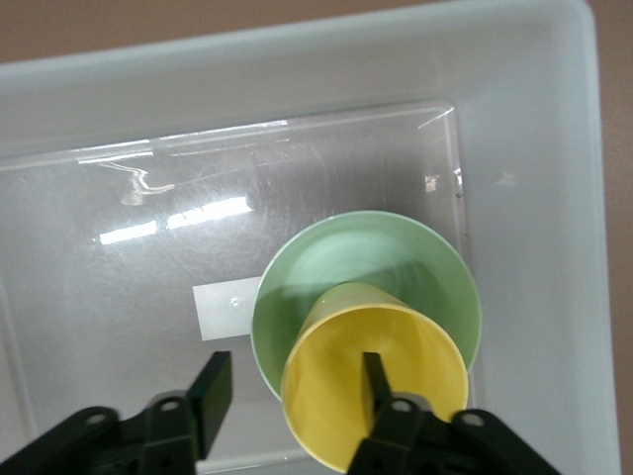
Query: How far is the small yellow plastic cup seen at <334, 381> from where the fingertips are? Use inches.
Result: 2.2
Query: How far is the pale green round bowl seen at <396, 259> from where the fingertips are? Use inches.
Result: 4.3
